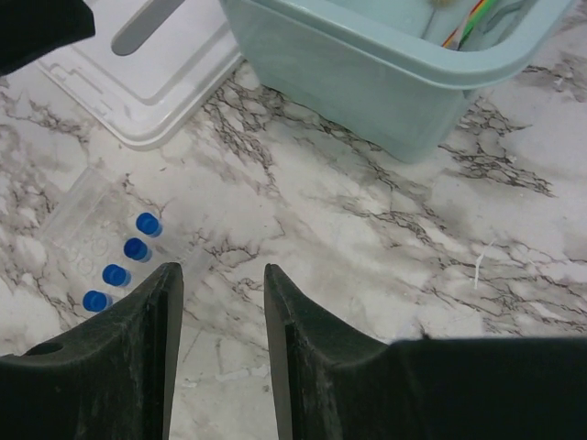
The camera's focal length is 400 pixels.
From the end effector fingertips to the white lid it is 0.28 m.
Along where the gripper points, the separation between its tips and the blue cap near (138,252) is 0.06 m.
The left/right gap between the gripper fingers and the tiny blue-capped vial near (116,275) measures 0.07 m to the left.
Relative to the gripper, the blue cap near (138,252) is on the left.
